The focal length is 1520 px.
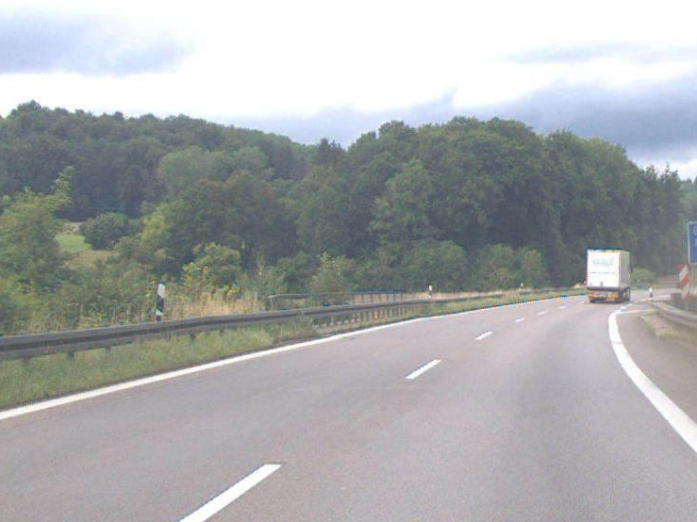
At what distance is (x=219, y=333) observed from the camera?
35.8m

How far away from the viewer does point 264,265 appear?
220ft

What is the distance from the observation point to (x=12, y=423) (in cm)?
1686

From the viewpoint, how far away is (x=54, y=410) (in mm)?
18495

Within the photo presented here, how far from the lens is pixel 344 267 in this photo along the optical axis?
6853 centimetres

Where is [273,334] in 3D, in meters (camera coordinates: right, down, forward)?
(-1.84, 1.79, 39.07)

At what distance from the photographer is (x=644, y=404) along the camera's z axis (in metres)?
19.6

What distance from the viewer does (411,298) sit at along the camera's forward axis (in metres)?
72.7

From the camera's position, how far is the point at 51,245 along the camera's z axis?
45.6 m

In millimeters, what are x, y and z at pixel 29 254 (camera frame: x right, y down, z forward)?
(-8834, -151, 44194)

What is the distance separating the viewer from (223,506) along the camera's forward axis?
10.5 metres
